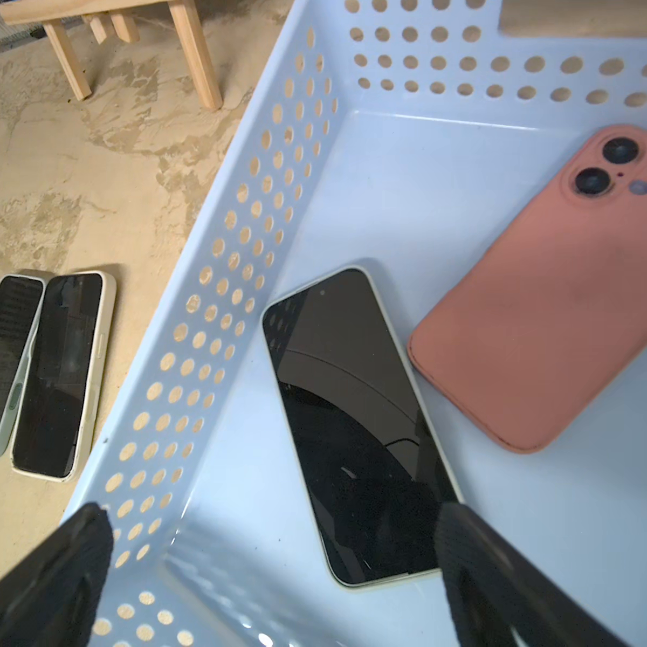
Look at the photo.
**Question:** Left or right: where is the salmon phone at 590,292 relative to the jaws?
**Answer:** right

**Question:** How far must the jaws travel forward to reach the level of the storage box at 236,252? Round it.
**Answer:** 13 centimeters

**Question:** Would the gripper still be short of the pale-cased phone at 360,427 after advancing 5 centimeters in the direction it points? Return a boolean.
**Answer:** true

**Question:** How far away from the viewer does the salmon phone at 590,292 sit? Round it.
**Answer:** 17 centimeters

**Question:** Looking at the image, how far left or right of the fingertips is the storage box? Round it.
**Answer:** left by 2 centimeters

**Question:** Check: the pale-cased phone at 360,427 lies to the left of the end effector? Return a boolean.
**Answer:** false

**Question:** which way in the cam pic up or down so the jaws face the storage box
**Answer:** up

